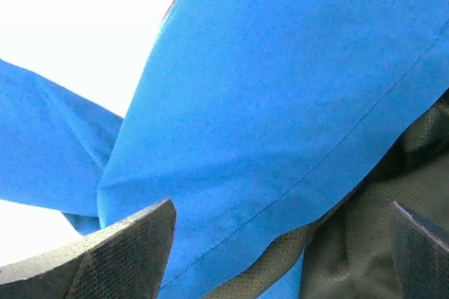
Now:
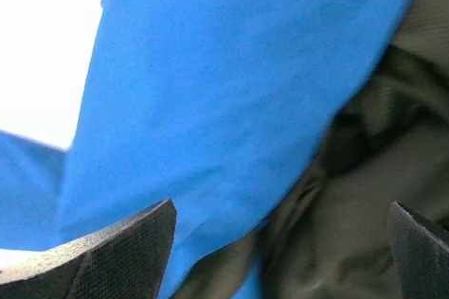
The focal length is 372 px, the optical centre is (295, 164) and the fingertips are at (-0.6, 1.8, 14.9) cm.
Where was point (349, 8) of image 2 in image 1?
[432, 40]
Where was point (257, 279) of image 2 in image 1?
[301, 264]
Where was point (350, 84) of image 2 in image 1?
[420, 107]
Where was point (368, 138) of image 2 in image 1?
[405, 153]
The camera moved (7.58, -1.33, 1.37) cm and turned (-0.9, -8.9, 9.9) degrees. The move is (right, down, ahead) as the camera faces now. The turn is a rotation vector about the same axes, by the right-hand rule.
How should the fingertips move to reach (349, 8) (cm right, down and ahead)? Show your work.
Same point in image 1: (432, 40)
Lens distortion: small
Without the rotation = (432, 40) rotated by (0.9, 8.9, -9.9) degrees = (476, -4)
Shift in x = 476 - 349 = 127 px
Pixels from centre = 476 - 295 = 181 px
Depth = (focal length × move right - pixels from centre × move ahead) / shift = (372 × 7.58 - 181 × 1.37) / 127 = (2819.76 - 247.97) / 127 = 2571.79 / 127 = 20.3 cm
Right of the camera = (x - centre x) × depth / focal length = (349 - 295) × 20.3 / 372 = 2.9 cm
Down from the camera = (y - centre y) × depth / focal length = (8 - 164) × 20.3 / 372 = -8.5 cm
From the fingertips = (right, down, depth) - fingertips = (2.9, -8.5, 20.3) - (-0.6, 1.8, 14.9) = (3.5, -10.3, 5.4) cm
Between the fingers? no
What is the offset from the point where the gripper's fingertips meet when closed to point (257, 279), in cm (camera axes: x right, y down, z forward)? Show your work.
Same point in image 1: (301, 264)
Lens distortion: small
Without the rotation = (301, 264) rotated by (0.9, 8.9, -9.9) degrees = (376, 252)
Shift in x = 376 - 257 = 119 px
Pixels from centre = 376 - 295 = 81 px
Depth = (focal length × move right - pixels from centre × move ahead) / shift = (372 × 7.58 - 81 × 1.37) / 119 = (2819.76 - 110.97) / 119 = 2708.79 / 119 = 22.8 cm
Right of the camera = (x - centre x) × depth / focal length = (257 - 295) × 22.8 / 372 = -2.3 cm
Down from the camera = (y - centre y) × depth / focal length = (279 - 164) × 22.8 / 372 = 7.0 cm
From the fingertips = (right, down, depth) - fingertips = (-2.3, 7.0, 22.8) - (-0.6, 1.8, 14.9) = (-1.7, 5.2, 7.9) cm
Between the fingers? no
